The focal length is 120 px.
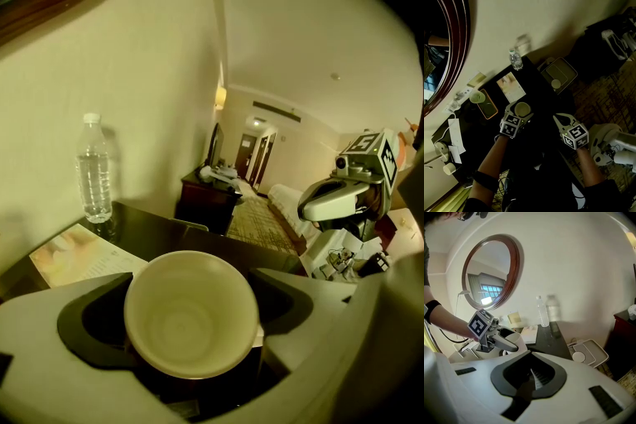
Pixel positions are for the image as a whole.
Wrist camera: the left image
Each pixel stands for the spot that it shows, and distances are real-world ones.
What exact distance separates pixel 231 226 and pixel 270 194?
1.97 metres

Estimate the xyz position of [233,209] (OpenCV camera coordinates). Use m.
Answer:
(0.180, -0.017, 1.072)

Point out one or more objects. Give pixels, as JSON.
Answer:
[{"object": "water bottle", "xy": [94, 169]}, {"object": "cup", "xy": [190, 313]}]

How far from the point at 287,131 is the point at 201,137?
3.23 metres

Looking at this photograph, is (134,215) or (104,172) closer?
(104,172)

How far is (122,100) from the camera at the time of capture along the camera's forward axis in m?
0.21

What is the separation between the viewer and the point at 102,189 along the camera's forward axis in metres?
0.20

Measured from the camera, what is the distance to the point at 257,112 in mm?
2968

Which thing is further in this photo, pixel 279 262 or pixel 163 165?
pixel 163 165

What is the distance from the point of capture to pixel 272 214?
2.79 metres

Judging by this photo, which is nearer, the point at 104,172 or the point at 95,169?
the point at 95,169

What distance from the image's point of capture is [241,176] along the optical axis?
4.62 metres

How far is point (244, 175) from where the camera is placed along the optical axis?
4575 millimetres

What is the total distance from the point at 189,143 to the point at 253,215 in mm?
1908

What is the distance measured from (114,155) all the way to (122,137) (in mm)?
62

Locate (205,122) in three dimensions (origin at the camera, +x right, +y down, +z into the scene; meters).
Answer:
(-0.041, -1.041, 1.268)

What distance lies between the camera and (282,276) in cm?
7.9

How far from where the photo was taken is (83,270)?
0.11 meters
